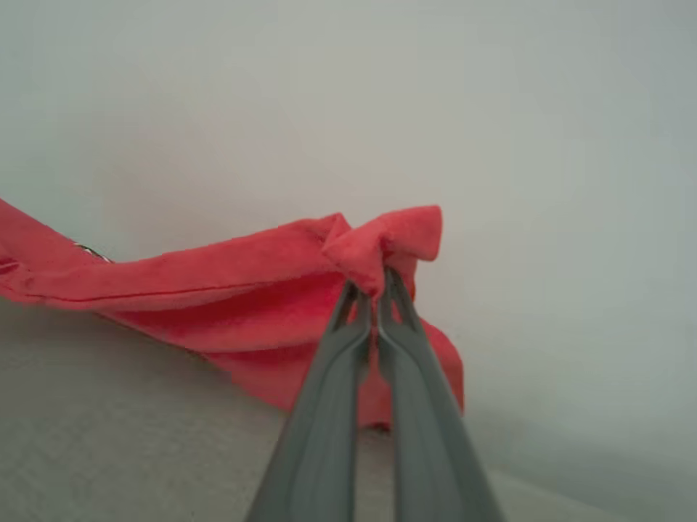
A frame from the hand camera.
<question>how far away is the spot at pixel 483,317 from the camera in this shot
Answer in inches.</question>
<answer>12.6</answer>
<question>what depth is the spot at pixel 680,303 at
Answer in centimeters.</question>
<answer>25.5</answer>
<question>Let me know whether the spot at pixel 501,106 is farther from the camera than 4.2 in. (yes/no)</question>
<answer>yes</answer>
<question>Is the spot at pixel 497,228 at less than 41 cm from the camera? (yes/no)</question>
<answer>yes</answer>
